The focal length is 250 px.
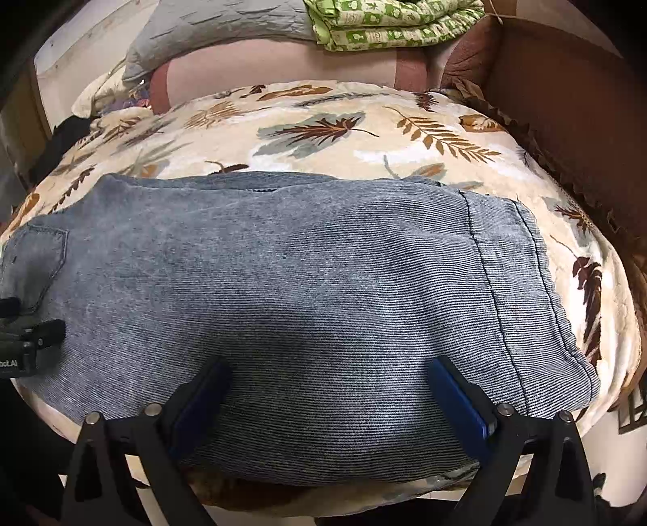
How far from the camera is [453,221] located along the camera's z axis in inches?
5.44

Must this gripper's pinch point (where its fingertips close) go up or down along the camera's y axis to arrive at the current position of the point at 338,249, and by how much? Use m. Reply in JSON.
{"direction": "up", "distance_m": 0.056}

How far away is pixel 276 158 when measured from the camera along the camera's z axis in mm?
228

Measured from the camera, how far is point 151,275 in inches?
5.05

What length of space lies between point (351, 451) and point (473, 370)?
6.7cm

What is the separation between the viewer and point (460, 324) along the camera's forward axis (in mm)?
109

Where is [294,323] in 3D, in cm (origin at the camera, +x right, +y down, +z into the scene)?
(-1.6, 1.8, 11.7)

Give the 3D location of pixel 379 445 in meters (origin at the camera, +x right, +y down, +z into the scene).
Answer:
(0.022, 0.069, 0.089)

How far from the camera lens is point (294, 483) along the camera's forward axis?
8.5 cm

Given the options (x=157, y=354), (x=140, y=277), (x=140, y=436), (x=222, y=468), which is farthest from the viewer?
(x=140, y=277)

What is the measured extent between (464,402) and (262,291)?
0.104m

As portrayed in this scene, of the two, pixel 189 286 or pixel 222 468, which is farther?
pixel 189 286

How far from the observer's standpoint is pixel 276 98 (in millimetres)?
379

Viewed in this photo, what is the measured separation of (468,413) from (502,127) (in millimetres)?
550

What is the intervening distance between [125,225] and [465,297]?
0.255m

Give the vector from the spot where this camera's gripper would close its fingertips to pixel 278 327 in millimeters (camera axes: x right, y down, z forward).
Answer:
(-25, -16, -13)

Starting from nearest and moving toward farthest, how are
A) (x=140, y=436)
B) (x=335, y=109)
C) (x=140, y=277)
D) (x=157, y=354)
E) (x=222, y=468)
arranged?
(x=140, y=436)
(x=222, y=468)
(x=157, y=354)
(x=140, y=277)
(x=335, y=109)

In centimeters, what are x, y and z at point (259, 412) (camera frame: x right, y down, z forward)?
(-3.0, 5.6, 9.6)

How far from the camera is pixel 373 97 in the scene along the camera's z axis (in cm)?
37.7

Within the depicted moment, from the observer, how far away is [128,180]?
193 millimetres

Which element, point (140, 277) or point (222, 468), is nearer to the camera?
point (222, 468)

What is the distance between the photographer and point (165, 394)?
0.097 m

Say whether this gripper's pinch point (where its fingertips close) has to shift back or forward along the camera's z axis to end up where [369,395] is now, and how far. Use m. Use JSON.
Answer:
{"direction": "back", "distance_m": 0.029}

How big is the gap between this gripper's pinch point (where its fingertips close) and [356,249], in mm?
58

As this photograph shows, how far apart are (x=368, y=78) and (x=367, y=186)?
56.5 cm

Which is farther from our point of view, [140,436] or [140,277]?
[140,277]

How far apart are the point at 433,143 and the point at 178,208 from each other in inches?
11.78
